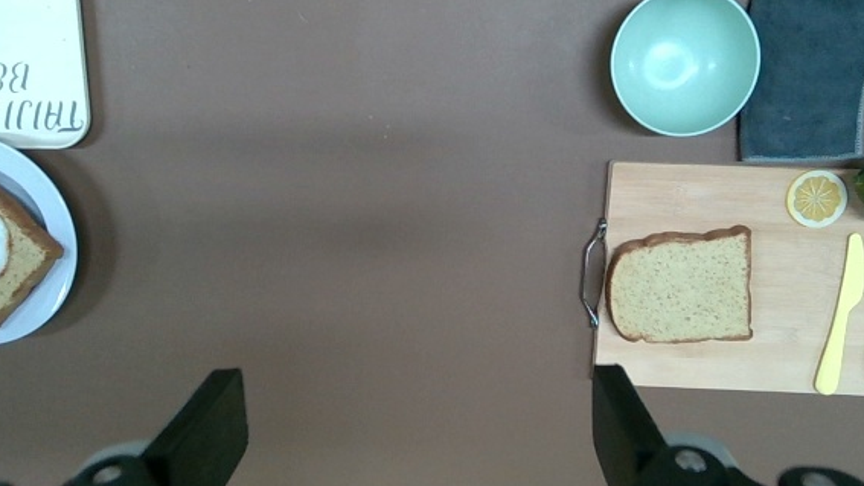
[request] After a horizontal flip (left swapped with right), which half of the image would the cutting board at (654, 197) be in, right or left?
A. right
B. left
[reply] B
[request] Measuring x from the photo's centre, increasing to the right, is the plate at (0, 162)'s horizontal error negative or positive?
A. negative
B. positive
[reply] A
